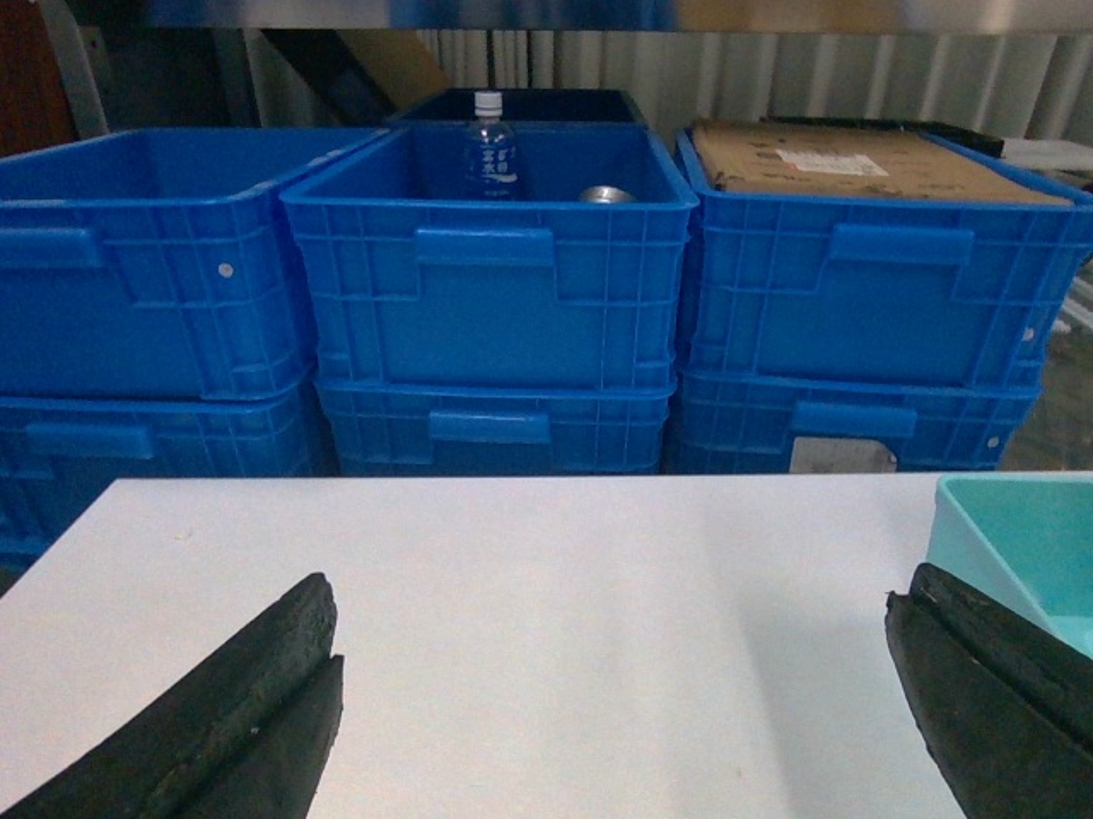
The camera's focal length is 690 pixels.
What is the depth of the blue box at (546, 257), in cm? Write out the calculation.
Actual size ~ 29.2 cm
Edges: (304, 257), (680, 257)
Size in pixels = 680 - 304 = 376 px
Depth = focal length * actual size / size in pixels = 690 * 29.2 / 376 = 53.6 cm
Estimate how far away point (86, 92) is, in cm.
84.8
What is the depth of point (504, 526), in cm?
51.8
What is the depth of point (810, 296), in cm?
57.7
